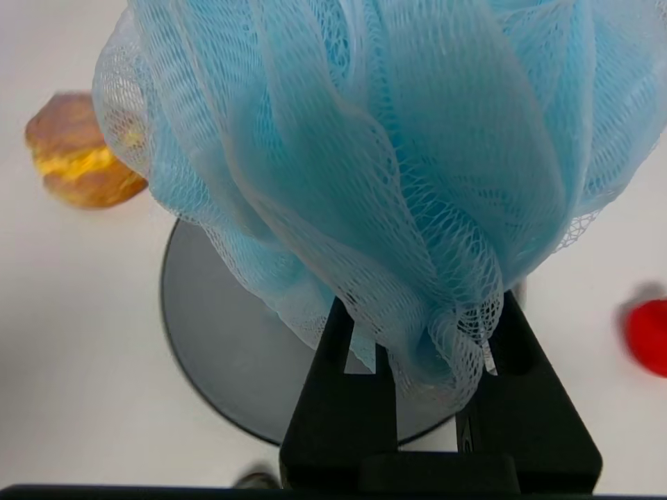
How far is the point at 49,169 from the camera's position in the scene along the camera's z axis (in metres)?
0.319

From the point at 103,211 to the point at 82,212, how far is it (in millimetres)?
14

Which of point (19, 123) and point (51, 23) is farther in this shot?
point (51, 23)

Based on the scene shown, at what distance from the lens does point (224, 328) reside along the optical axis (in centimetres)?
28.4

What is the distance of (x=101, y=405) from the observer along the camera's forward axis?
0.281 meters

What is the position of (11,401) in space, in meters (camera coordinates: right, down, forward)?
(-0.189, 0.090, 0.283)

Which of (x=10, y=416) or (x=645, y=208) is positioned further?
(x=645, y=208)

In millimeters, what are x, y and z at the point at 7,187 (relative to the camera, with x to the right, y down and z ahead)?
(-240, -47, 358)

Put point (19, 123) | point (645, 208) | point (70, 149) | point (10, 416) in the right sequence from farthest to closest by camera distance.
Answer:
1. point (19, 123)
2. point (645, 208)
3. point (70, 149)
4. point (10, 416)

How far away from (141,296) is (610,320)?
323 millimetres

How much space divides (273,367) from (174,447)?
0.234ft

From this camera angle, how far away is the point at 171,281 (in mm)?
299

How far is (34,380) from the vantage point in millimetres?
288

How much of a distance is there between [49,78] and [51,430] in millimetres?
299

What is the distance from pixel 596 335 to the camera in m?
0.295

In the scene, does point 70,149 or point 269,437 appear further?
point 70,149

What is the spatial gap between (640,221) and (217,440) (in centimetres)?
34.5

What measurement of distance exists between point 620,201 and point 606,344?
0.416 feet

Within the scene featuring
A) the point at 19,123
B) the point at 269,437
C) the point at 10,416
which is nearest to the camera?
the point at 269,437

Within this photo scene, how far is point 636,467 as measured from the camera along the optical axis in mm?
255

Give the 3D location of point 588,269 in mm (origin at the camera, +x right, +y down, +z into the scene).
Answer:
(189, 15, 318)

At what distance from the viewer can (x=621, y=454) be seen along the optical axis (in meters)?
0.259

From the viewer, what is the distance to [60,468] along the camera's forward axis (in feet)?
0.868
